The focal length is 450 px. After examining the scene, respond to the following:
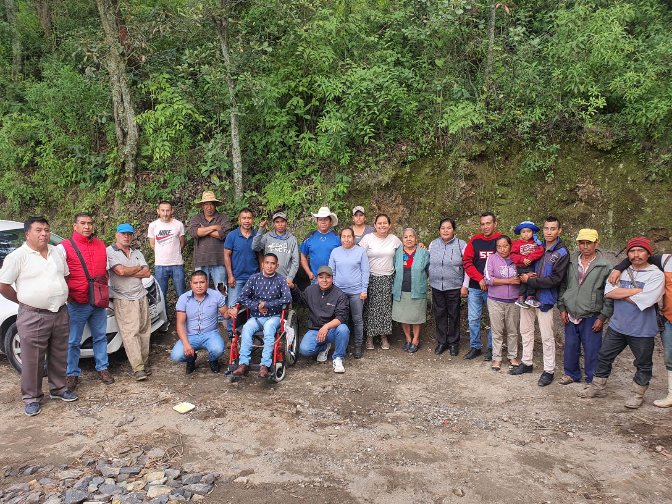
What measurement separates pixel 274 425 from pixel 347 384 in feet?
3.93

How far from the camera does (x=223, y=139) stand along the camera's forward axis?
798 centimetres

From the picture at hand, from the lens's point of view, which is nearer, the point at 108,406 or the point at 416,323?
the point at 108,406

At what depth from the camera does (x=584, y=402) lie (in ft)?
15.6

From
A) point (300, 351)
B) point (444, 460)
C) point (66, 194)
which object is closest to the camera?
point (444, 460)

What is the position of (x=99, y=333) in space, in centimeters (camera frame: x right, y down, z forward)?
(-285, 98, 537)

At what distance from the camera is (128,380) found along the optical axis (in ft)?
17.9

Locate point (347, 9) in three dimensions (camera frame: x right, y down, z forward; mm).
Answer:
(232, -4700, 8617)

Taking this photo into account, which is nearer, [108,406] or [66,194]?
[108,406]

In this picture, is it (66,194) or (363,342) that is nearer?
(363,342)

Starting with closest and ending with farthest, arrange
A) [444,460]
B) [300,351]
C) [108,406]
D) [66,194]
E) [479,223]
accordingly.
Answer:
[444,460], [108,406], [300,351], [479,223], [66,194]

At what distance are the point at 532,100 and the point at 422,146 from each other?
1917 mm

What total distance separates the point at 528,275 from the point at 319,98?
5181 millimetres

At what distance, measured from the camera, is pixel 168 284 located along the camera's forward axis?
7770mm

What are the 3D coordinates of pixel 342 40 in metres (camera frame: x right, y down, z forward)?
(0.12, -3.85, 8.10)

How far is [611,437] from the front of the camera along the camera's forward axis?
4.09 meters

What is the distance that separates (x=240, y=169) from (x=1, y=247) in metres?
3.72

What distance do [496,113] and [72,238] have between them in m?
6.47

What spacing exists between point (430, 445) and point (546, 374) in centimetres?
205

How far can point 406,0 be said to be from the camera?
828 cm

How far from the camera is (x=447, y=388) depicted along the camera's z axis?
521 cm

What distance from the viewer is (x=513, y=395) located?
4.98 meters

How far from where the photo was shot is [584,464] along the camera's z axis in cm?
368
